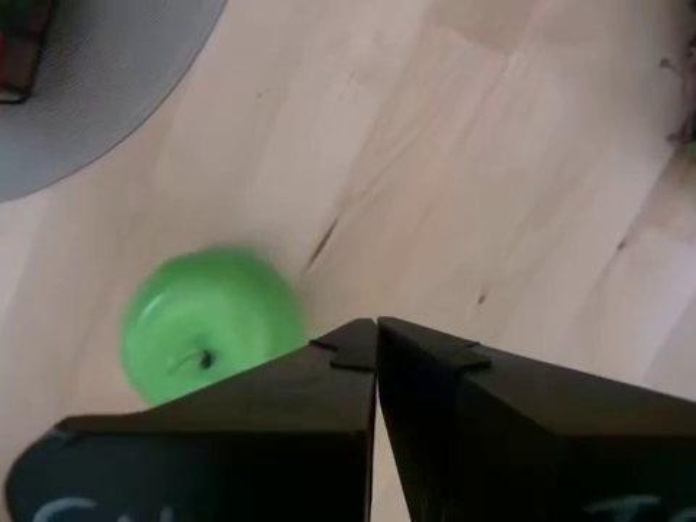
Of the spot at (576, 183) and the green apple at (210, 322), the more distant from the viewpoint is the spot at (576, 183).
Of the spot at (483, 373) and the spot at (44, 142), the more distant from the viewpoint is the spot at (44, 142).
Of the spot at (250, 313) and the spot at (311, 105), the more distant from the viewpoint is the spot at (311, 105).
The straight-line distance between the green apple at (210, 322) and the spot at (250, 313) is 1.6 cm.
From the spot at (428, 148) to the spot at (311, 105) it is 6.5 cm.
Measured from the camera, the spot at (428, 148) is 24.5 cm away.
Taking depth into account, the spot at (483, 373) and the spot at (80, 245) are 24.8 cm apart.
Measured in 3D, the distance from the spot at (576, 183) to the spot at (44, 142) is 28.0 cm.
